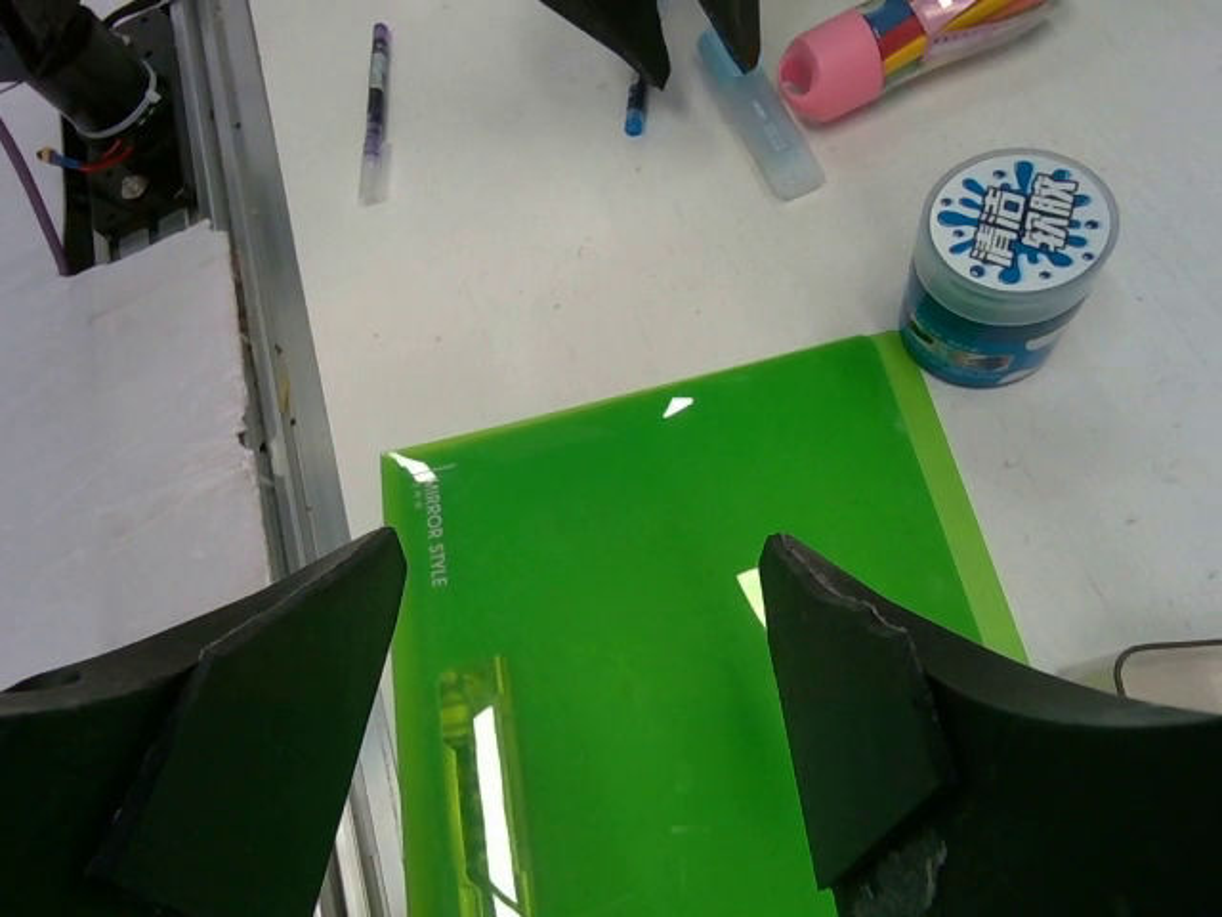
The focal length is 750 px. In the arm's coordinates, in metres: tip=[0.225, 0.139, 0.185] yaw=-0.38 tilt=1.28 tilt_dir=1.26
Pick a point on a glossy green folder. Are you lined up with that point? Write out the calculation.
Glossy green folder: pixel (669, 669)
Spot straight below the gripper: (684, 665)
Error right in the image: about -0.006 m
Error up in the image: about -0.001 m
Image right, in the arm's axes = (cos(yaw), sin(yaw)) = (cos(-0.38), sin(-0.38)) = (0.929, -0.371)
Image up, in the arm's axes = (-sin(yaw), cos(yaw)) = (0.371, 0.929)
Move = error right * image right + error up * image up = -0.006 * (0.929, -0.371) + (-0.001) * (0.371, 0.929) = (-0.006, 0.001) m
Target = tip + move = (0.225, 0.139) + (-0.006, 0.001) = (0.219, 0.140) m
Distance to move = sqrt((-0.006)^2 + 0.001^2) = 0.006 m
Lined up (within 0.02 m)? 0.006 < 0.02, so yes
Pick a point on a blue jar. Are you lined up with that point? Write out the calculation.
Blue jar: pixel (1011, 268)
Spot straight below the gripper: (684, 665)
Error right in the image: about 0.125 m
Error up in the image: about 0.120 m
Image right, in the arm's axes = (cos(yaw), sin(yaw)) = (cos(-0.38), sin(-0.38)) = (0.929, -0.371)
Image up, in the arm's axes = (-sin(yaw), cos(yaw)) = (0.371, 0.929)
Move = error right * image right + error up * image up = 0.125 * (0.929, -0.371) + 0.120 * (0.371, 0.929) = (0.161, 0.065) m
Target = tip + move = (0.225, 0.139) + (0.161, 0.065) = (0.386, 0.204) m
Distance to move = sqrt(0.161^2 + 0.065^2) = 0.174 m
Lined up (within 0.02 m)? 0.174 >= 0.02, so no
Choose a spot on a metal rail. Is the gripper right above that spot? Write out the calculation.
Metal rail: pixel (270, 344)
Spot straight below the gripper: (684, 665)
Error right in the image: about -0.235 m
Error up in the image: about 0.185 m
Image right, in the arm's axes = (cos(yaw), sin(yaw)) = (cos(-0.38), sin(-0.38)) = (0.929, -0.371)
Image up, in the arm's axes = (-sin(yaw), cos(yaw)) = (0.371, 0.929)
Move = error right * image right + error up * image up = -0.235 * (0.929, -0.371) + 0.185 * (0.371, 0.929) = (-0.150, 0.259) m
Target = tip + move = (0.225, 0.139) + (-0.150, 0.259) = (0.075, 0.398) m
Distance to move = sqrt((-0.150)^2 + 0.259^2) = 0.299 m
Lined up (within 0.02 m)? 0.299 >= 0.02, so no
